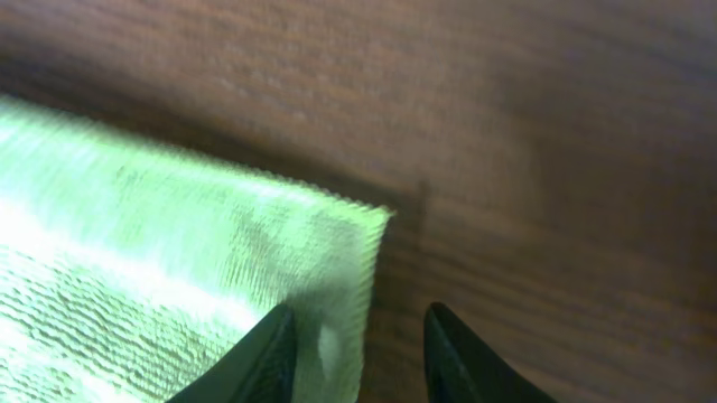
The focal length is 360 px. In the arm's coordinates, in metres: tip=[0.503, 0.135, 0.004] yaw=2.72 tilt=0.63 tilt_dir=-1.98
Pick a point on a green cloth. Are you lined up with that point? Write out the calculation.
Green cloth: pixel (163, 241)
Spot straight below the gripper: (354, 328)
Error right in the picture ≈ -0.055 m
Error up in the picture ≈ 0.023 m
Picture right, in the arm's axes = (cos(yaw), sin(yaw)) = (cos(2.72), sin(2.72)) = (-0.912, 0.409)
Picture up, in the arm's axes = (-sin(yaw), cos(yaw)) = (-0.409, -0.912)
Move = error right × picture right + error up × picture up = -0.055 × (-0.912, 0.409) + 0.023 × (-0.409, -0.912) = (0.041, -0.043) m
Goal = tip + move = (0.503, 0.135) + (0.041, -0.043) = (0.544, 0.092) m
Length of the move = √(0.041² + (-0.043)²) = 0.059 m
Lined up (within 0.02 m)? 0.059 ≥ 0.02, so no
